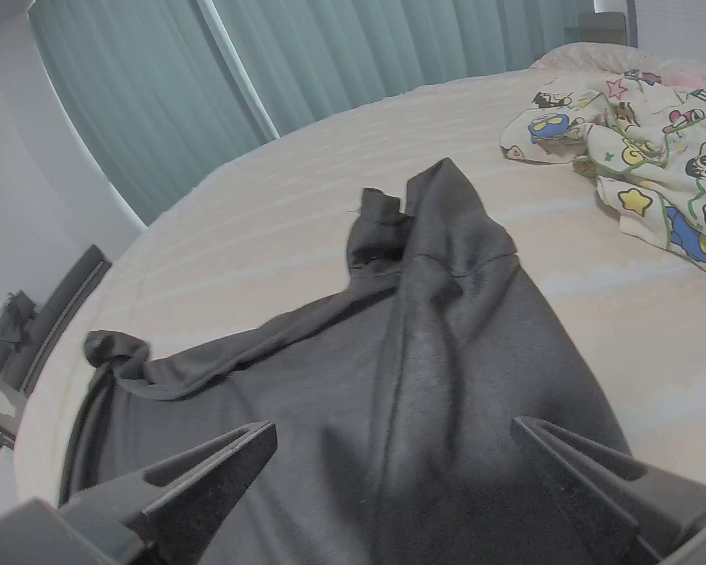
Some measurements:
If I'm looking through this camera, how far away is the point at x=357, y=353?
about 13 centimetres
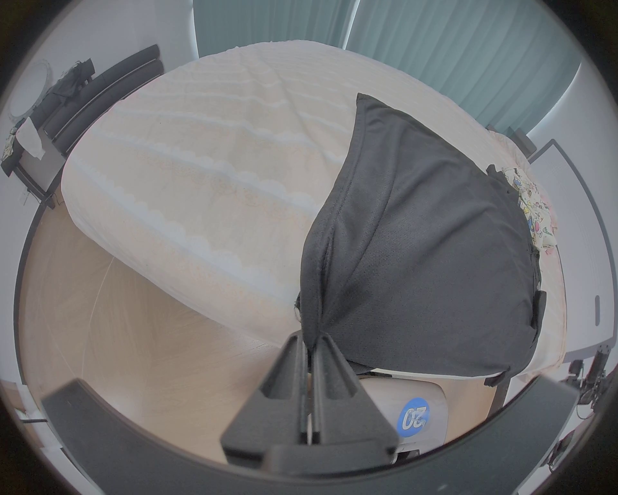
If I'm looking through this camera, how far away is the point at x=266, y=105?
about 20 centimetres
